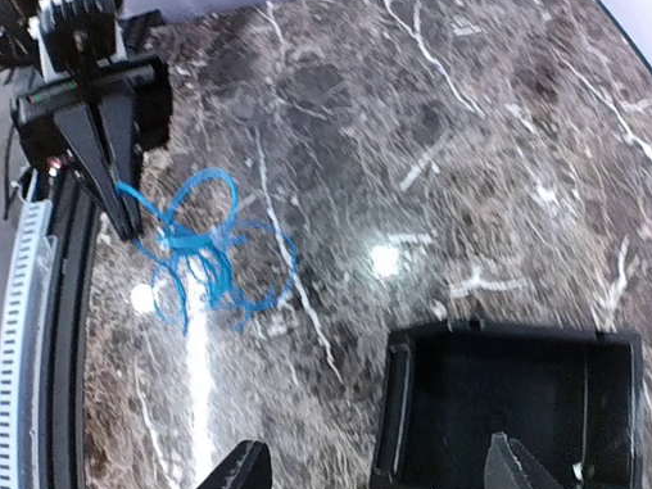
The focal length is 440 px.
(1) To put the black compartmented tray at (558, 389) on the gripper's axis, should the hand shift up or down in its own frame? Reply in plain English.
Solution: It's down.
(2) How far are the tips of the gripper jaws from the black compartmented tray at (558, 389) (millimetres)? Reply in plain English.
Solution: Approximately 282 mm.
